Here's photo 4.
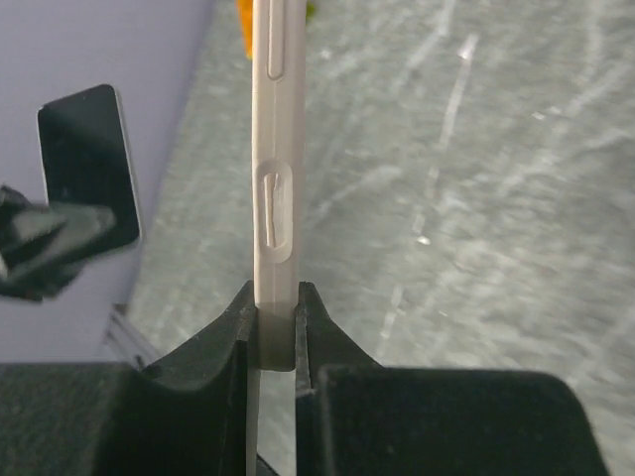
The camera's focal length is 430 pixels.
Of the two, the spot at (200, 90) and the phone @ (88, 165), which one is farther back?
The spot at (200, 90)

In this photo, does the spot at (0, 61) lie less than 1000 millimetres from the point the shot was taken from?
Yes

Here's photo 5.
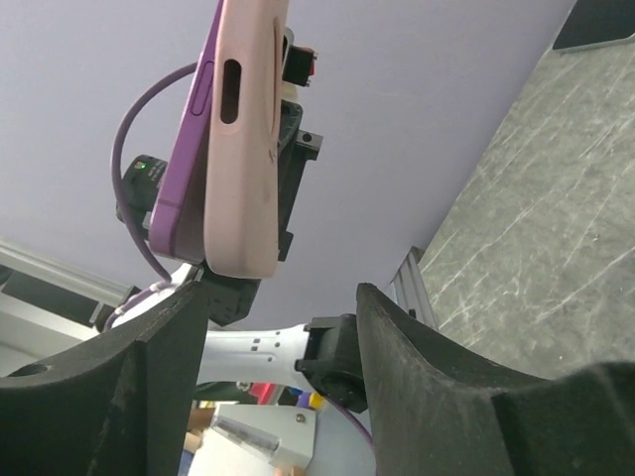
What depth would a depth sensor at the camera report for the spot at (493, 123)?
About 647 millimetres

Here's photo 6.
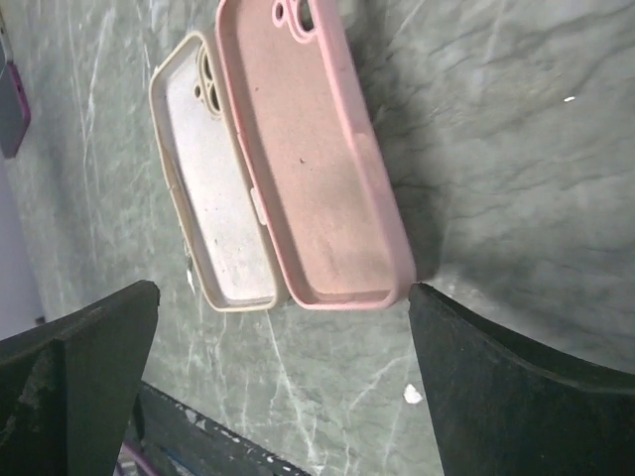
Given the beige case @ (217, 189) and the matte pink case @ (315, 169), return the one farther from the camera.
The beige case

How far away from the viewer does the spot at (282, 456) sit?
About 269 millimetres

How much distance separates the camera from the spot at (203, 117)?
About 242 millimetres

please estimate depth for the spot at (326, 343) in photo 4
About 90 millimetres

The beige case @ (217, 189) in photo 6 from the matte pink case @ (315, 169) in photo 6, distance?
About 76 millimetres

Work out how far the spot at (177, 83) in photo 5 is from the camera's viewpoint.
About 651 millimetres

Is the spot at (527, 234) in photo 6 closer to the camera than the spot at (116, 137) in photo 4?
Yes

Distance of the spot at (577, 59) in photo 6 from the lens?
About 122 millimetres

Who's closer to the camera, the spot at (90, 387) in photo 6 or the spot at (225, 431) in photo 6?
The spot at (90, 387) in photo 6

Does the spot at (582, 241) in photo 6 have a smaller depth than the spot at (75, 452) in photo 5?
No

